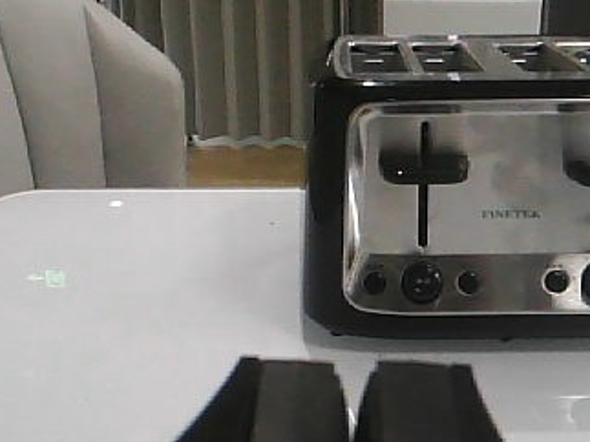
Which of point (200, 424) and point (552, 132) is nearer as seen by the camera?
point (200, 424)

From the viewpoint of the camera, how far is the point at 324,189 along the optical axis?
559mm

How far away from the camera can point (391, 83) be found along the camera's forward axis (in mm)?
541

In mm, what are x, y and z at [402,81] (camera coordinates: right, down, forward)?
(66, -85, 542)

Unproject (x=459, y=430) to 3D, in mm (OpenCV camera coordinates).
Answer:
(18, 23, 98)

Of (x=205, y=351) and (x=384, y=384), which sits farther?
(x=205, y=351)

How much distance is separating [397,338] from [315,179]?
0.120 meters

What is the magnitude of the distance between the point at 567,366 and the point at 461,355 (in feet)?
0.218

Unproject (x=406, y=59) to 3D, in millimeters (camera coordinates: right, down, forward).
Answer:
(80, -115, 636)

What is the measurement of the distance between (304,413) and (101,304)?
583 mm

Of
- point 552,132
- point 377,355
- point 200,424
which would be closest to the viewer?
point 200,424

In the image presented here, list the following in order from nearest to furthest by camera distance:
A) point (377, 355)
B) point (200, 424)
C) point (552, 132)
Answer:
point (200, 424) → point (552, 132) → point (377, 355)

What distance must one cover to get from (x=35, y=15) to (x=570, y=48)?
1.109 metres

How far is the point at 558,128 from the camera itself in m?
0.536

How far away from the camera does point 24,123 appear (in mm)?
1537

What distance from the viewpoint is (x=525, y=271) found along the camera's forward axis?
564mm

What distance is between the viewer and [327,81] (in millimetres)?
553

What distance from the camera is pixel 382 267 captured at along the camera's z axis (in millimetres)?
569

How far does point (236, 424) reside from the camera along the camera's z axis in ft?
0.329

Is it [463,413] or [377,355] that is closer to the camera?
[463,413]

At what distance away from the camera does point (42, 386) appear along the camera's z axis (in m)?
0.553

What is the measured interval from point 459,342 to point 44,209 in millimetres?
471

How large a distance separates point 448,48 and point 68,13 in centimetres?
106.8
